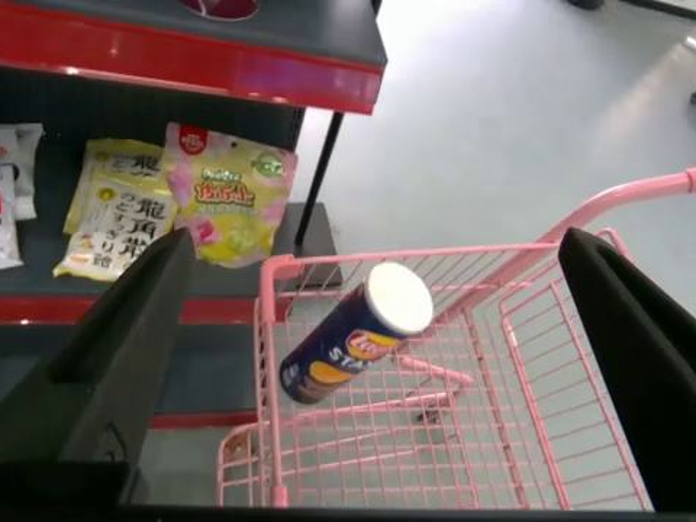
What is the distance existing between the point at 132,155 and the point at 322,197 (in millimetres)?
814

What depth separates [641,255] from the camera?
1788 mm

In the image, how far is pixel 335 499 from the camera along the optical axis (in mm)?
1027

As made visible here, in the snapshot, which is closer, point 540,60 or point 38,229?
point 38,229

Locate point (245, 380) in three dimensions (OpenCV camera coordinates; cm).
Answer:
(-22.2, 26.1, 101.9)

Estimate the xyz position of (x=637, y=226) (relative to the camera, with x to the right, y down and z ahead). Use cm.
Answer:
(110.2, -12.7, 186.3)

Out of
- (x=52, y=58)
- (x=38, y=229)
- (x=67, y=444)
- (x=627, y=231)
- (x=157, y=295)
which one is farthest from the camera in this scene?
(x=627, y=231)

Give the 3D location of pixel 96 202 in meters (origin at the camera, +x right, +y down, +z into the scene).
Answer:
(-0.367, -0.084, 0.685)

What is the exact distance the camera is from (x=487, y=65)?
2.211m

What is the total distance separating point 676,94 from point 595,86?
1.827 feet

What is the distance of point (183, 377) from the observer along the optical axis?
3.229ft

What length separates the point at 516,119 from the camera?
2.043 meters

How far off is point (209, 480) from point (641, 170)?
6.864 ft

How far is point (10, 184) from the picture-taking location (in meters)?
0.651

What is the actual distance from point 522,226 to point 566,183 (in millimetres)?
367

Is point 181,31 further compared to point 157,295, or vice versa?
point 181,31

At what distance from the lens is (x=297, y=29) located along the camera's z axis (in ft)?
1.265

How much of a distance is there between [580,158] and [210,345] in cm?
171.8

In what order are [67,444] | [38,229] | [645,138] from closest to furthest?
[67,444]
[38,229]
[645,138]

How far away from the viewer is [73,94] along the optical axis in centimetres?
69.2

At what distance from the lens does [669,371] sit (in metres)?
0.082

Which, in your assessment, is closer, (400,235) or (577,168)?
(400,235)

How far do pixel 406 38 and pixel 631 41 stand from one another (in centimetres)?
154.6
